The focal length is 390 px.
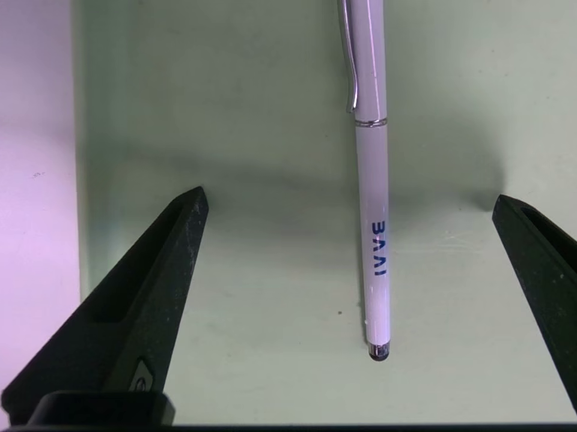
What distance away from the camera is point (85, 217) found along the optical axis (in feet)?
0.411

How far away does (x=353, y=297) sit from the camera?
132 mm

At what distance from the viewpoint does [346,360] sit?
0.481 ft

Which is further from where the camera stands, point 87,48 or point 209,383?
point 209,383

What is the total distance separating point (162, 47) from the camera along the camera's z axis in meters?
0.099

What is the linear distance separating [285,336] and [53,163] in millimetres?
93

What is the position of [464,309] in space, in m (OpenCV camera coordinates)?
(0.063, 0.034, 0.133)

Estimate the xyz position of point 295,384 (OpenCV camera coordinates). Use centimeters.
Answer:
(0.3, 6.7, 15.4)

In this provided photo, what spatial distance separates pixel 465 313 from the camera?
0.134m

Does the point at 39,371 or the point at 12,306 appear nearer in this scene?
the point at 39,371

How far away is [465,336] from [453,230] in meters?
0.047

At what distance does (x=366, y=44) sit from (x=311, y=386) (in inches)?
4.97

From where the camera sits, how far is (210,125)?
0.108 metres

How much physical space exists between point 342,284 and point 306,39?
0.076 metres

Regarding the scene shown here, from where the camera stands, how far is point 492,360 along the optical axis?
0.144 meters

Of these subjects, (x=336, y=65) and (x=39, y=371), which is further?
(x=336, y=65)

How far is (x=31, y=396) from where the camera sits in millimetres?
63

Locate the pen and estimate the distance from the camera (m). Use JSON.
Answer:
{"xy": [371, 180], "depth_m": 0.109}
